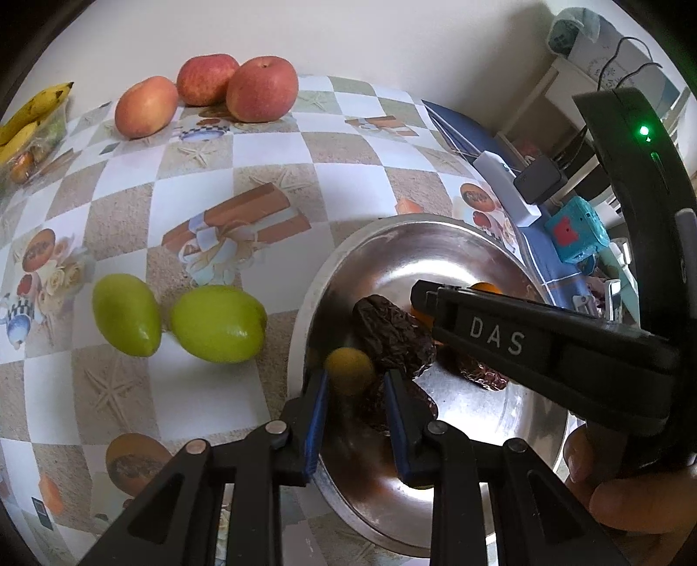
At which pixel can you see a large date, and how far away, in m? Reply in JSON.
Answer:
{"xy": [392, 333], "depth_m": 0.148}

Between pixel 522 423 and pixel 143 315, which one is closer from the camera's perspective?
pixel 143 315

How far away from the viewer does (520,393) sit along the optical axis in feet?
0.639

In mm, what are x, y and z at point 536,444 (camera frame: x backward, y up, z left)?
(-168, -120, -158)

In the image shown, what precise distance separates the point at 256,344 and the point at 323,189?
0.446 feet

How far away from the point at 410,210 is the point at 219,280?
0.166 meters

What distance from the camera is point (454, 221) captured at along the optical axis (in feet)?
0.637

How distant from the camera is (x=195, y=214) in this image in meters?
0.159

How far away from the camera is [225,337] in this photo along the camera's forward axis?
4.46 inches

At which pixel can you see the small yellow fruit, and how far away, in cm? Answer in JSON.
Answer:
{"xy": [349, 370], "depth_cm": 13.8}

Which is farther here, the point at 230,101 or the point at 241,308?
the point at 230,101

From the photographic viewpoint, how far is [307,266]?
0.577 ft

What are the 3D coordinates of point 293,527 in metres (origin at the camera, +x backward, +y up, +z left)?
(-0.110, -0.126, 0.034)

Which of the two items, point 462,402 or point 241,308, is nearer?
point 241,308

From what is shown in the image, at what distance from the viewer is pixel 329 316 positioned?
0.147m

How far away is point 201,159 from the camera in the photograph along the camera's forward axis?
6.94 inches

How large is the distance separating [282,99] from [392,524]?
0.346 meters

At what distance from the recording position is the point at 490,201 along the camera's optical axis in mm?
270

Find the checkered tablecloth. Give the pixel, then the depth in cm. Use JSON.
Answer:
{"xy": [279, 144], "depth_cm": 20.8}

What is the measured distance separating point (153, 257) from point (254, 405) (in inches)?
4.67
